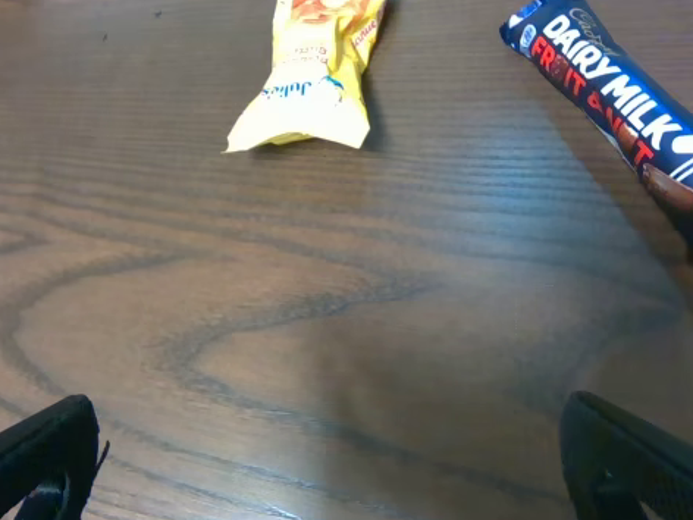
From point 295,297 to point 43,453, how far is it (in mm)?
124

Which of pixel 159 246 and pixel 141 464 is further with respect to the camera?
pixel 159 246

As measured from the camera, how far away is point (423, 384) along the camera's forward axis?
174 millimetres

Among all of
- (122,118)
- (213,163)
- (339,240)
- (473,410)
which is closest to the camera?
(473,410)

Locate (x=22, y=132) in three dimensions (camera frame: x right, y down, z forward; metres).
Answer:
(-0.193, -0.076, 0.271)

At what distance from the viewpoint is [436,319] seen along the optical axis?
0.599 feet

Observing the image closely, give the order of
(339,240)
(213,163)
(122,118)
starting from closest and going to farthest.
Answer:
(339,240) → (213,163) → (122,118)

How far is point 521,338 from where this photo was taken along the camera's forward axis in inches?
6.86

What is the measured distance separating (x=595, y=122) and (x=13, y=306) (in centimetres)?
27.4

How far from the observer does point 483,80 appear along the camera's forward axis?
0.740ft

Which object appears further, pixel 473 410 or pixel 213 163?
pixel 213 163

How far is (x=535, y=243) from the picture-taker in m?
0.19

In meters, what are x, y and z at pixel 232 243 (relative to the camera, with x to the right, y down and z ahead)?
(-0.052, -0.008, 0.213)

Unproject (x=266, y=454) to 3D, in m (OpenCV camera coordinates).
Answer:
(-0.029, 0.071, 0.173)

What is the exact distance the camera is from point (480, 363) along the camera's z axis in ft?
0.57

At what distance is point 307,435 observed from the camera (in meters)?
0.17

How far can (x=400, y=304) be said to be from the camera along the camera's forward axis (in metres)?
0.19

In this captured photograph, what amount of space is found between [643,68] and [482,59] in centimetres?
6.8

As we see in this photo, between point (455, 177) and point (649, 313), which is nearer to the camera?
point (649, 313)

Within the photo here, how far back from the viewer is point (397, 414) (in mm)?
171

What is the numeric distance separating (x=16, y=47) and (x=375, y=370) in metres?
0.33

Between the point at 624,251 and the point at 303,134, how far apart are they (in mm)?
132

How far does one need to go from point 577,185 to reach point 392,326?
9.4cm
